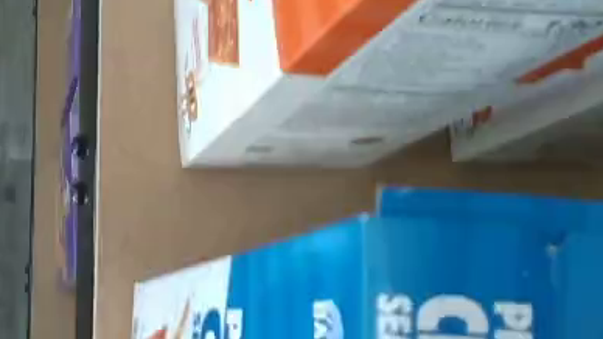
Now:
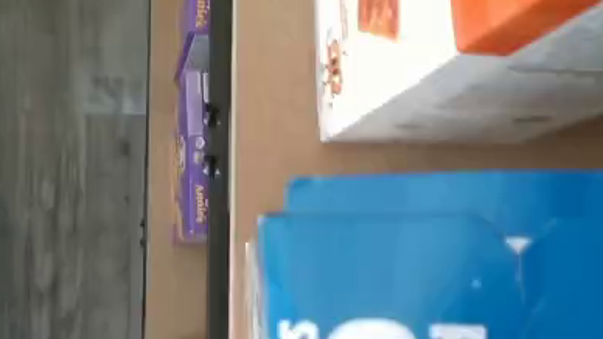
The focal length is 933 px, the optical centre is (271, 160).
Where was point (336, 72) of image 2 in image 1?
[192, 100]
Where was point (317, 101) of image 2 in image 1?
[179, 130]
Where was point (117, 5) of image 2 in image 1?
[2, 52]
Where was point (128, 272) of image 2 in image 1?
[12, 320]
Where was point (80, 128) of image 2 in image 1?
out of view
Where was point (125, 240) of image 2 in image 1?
[9, 287]
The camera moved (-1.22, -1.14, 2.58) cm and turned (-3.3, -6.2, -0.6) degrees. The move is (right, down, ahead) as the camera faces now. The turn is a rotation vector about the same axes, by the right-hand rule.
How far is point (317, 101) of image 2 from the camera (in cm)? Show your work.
Match in image 1: (179, 130)
Lens distortion: small
Corrected for the turn = (179, 130) rotated by (3.3, 6.2, 0.6) degrees = (281, 76)
Shift in x = 281 - 317 = -36 px
Pixels from centre = 281 - 271 = 10 px
Depth = (focal length * move right - pixels from centre * move ahead) / shift = (933 * (-1.22) - 10 * 2.58) / (-36) = (-1138.26 - 25.8) / (-36) = -1164.06 / (-36) = 32.3 cm
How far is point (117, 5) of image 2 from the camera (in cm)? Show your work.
Match in image 1: (2, 52)
Lens distortion: small
Corrected for the turn = (2, 52) rotated by (3.3, 6.2, 0.6) degrees = (108, -2)
Shift in x = 108 - 117 = -9 px, too small to triangulate
Depth ~ 105.3 cm
